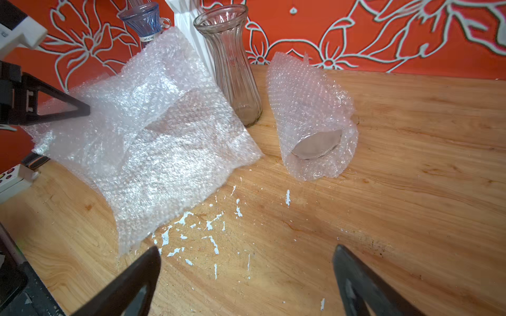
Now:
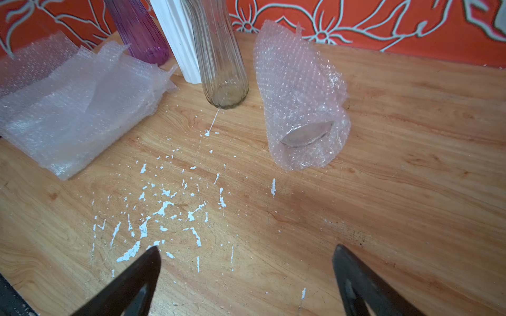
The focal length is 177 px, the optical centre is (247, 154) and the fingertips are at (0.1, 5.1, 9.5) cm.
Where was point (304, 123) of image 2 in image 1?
[313, 132]
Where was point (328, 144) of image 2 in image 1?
[339, 155]
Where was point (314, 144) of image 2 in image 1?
[326, 156]
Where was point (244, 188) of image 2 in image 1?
[260, 198]
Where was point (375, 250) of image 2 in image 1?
[396, 260]
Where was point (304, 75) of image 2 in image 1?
[312, 93]
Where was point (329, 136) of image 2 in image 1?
[339, 146]
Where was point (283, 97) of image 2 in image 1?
[294, 112]
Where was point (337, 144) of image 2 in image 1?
[347, 153]
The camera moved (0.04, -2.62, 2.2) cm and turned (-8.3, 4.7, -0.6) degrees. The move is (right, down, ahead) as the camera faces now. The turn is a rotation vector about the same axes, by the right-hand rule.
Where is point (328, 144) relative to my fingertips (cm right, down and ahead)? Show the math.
In image 1: (339, 155)
Lens distortion: small, but non-square pixels can throw off triangulation
Estimated depth ≈ 29.2 cm
Right of the camera ≈ 13.4 cm
Down from the camera ≈ -1.5 cm
Offset = (right, down, depth) − fingertips = (13.4, -1.5, 29.2) − (0.1, 5.1, 9.5) = (13.3, -6.6, 19.7) cm
Between the fingers? no
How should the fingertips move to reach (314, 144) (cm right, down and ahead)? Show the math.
In image 1: (326, 156)
Lens distortion: small
Corrected for the turn = (326, 156) rotated by (8.3, -4.7, 0.6) degrees = (310, 131)
Shift in y = 131 − 144 = -13 px
Pixels from centre = 131 − 154 = -23 px
Depth = (focal length × move down − pixels from centre × move ahead) ÷ shift = (177 × (-2.62) − (-23) × 2.2) ÷ (-13) = (-463.74 − (-50.6)) ÷ (-13) = -413.14 ÷ (-13) = 31.8 cm
Right of the camera = (x − centre x) × depth ÷ focal length = (314 − 247) × 31.8 ÷ 177 = 12.0 cm
Down from the camera = (y − centre y) × depth ÷ focal length = (144 − 154) × 31.8 ÷ 177 = -1.8 cm
Offset = (right, down, depth) − fingertips = (12.0, -1.8, 31.8) − (0.1, 5.1, 9.5) = (11.9, -6.9, 22.3) cm
Between the fingers? no
